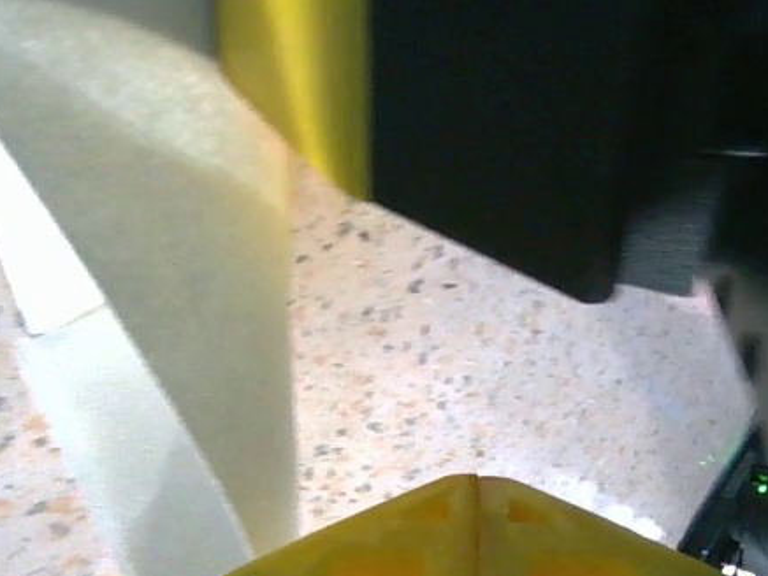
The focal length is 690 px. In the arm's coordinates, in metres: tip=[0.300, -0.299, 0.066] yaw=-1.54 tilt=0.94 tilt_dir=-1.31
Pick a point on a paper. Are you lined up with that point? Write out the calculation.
Paper: at (136, 248)
Going straight down, the gripper lands at: (261, 411)
Gap right in the picture ≈ -0.017 m
Gap up in the picture ≈ 0.034 m
Picture right, in the arm's axes = (cos(yaw), sin(yaw)) = (cos(-1.54), sin(-1.54)) = (0.031, -1.000)
Picture up, in the arm's axes = (-sin(yaw), cos(yaw)) = (1.000, 0.031)
Move = gap right × picture right + gap up × picture up = -0.017 × (0.031, -1.000) + 0.034 × (1.000, 0.031) = (0.033, 0.018) m
Goal = tip + move = (0.300, -0.299) + (0.033, 0.018) = (0.333, -0.281) m
Distance to move = √(0.033² + 0.018²) = 0.038 m
Lined up (within 0.02 m)? 0.038 ≥ 0.02, so no
